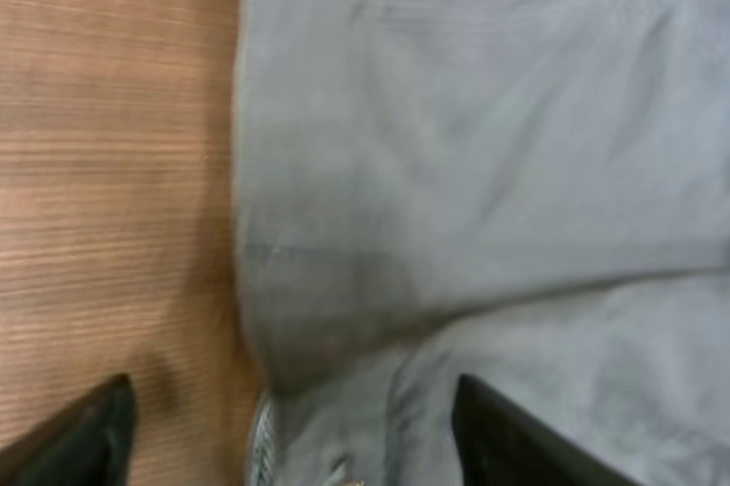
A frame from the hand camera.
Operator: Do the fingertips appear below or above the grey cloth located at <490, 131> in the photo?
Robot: In the photo, the fingertips are below the grey cloth located at <490, 131>.
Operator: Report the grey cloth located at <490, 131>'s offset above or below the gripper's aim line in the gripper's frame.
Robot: Around 1.4 inches up, I think.
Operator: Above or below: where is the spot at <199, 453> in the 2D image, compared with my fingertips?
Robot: In the 2D image, the spot at <199, 453> is below the fingertips.
